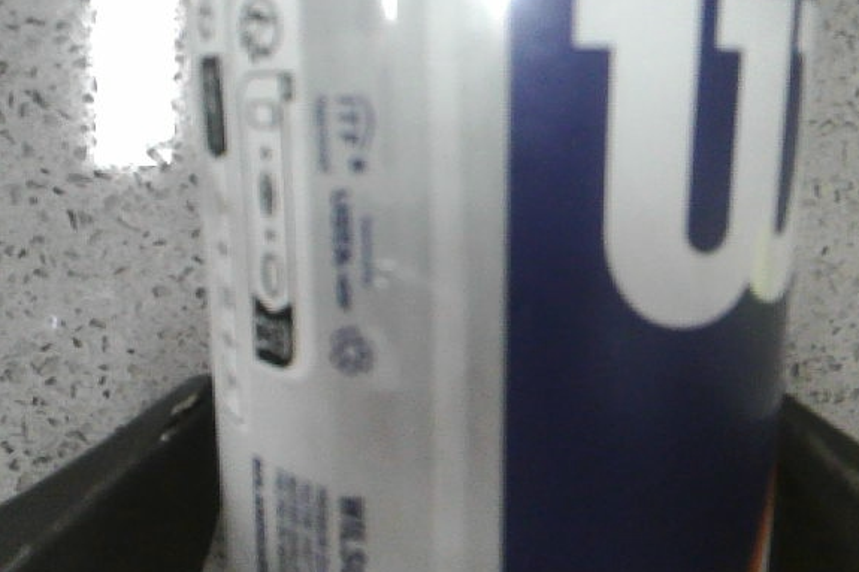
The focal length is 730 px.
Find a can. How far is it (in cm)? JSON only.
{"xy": [496, 114], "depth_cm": 6.0}
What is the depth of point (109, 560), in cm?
8.0
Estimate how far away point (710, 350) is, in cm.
6.9
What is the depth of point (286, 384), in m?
0.072
